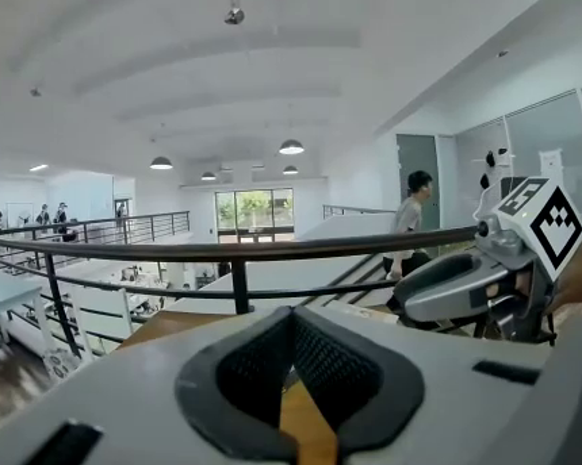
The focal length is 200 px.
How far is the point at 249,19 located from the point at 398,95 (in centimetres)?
230.0

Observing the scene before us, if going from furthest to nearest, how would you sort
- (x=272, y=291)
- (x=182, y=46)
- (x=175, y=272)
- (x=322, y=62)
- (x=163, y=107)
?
(x=175, y=272) → (x=163, y=107) → (x=322, y=62) → (x=182, y=46) → (x=272, y=291)

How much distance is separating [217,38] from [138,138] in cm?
400.0

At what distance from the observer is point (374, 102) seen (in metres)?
2.634

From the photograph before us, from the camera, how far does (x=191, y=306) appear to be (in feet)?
7.243

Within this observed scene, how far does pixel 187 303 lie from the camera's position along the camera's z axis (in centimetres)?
219.8

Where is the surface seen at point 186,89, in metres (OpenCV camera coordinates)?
(-2.210, -2.947, 3.380)

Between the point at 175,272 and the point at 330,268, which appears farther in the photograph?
the point at 175,272

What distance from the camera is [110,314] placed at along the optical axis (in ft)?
2.458

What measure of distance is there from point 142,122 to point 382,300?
656.8 centimetres

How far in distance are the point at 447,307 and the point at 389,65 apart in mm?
3071

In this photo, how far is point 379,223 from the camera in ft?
8.247

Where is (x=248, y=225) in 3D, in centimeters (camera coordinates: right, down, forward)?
(-138.7, -23.1, 658.2)

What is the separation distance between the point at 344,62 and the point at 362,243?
3854 mm

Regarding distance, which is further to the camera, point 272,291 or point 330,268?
point 330,268

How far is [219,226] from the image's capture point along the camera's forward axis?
21.608 ft

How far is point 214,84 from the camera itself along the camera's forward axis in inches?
132.57

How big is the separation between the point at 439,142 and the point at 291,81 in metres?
3.234

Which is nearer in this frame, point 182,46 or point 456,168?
point 182,46

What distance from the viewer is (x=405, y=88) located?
5.864 feet

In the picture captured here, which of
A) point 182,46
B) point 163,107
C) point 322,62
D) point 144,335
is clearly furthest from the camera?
point 163,107

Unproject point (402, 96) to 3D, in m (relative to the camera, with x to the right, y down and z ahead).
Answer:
(1.306, -1.537, 1.887)

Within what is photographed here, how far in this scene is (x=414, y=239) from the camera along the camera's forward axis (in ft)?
2.872
